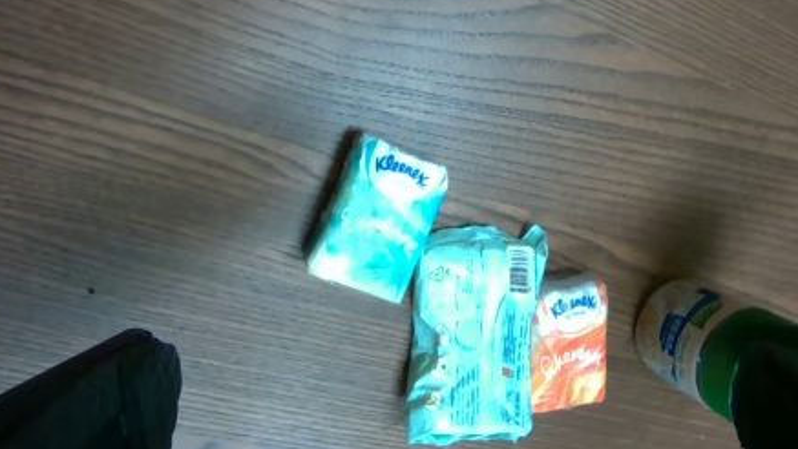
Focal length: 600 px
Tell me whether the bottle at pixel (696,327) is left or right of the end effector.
right
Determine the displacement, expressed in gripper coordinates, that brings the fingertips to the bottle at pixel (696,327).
139 millimeters right / 160 millimeters down / 184 millimeters forward
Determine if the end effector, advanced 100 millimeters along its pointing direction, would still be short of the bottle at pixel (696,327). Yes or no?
yes
